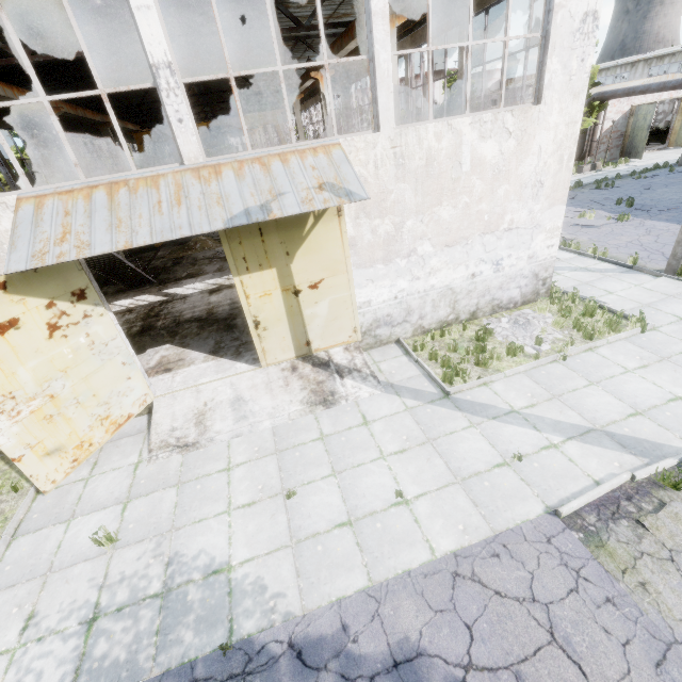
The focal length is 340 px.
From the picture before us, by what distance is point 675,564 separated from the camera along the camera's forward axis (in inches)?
178

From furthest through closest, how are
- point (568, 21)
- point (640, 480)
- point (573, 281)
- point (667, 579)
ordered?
point (573, 281)
point (568, 21)
point (640, 480)
point (667, 579)

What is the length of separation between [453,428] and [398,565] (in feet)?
9.54

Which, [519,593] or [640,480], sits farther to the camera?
[640,480]

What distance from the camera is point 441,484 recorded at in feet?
19.7

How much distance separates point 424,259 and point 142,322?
35.6 ft

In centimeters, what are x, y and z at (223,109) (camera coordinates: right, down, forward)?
(-1027, -2022, 2975)

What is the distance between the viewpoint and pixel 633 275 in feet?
37.9

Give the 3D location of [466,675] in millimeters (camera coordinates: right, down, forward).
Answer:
(1439, 3838, 3918)

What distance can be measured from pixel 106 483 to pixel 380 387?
6.31 metres

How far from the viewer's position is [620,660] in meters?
3.84

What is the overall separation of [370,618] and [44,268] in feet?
26.0

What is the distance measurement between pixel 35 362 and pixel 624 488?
34.0 ft

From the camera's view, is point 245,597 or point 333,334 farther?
point 333,334

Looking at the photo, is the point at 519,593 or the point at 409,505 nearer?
the point at 519,593

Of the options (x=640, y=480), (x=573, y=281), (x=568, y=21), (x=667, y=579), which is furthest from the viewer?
(x=573, y=281)

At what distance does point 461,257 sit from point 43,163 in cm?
2316

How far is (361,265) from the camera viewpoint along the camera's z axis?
868 cm

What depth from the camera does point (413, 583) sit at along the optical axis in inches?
188

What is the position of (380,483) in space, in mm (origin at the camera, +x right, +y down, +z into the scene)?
(726, 2583, 6191)

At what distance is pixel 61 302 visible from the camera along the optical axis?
21.6 ft

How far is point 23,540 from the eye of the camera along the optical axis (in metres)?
6.24

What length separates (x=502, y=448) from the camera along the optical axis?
21.2ft
